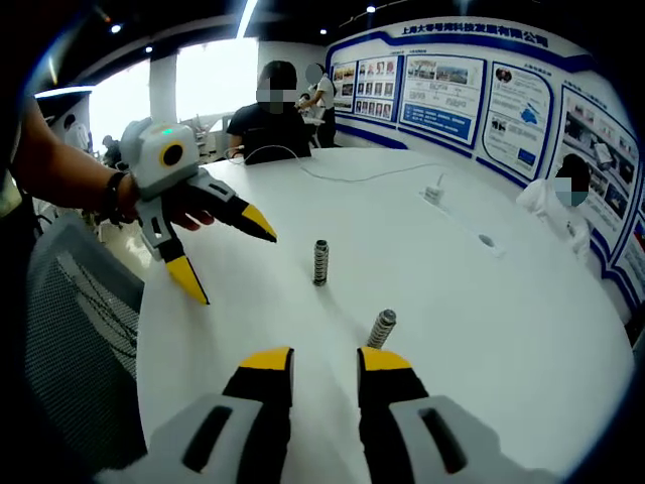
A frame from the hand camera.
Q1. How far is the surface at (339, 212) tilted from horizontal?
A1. about 0°

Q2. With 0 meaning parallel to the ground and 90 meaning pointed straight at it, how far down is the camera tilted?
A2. about 37°

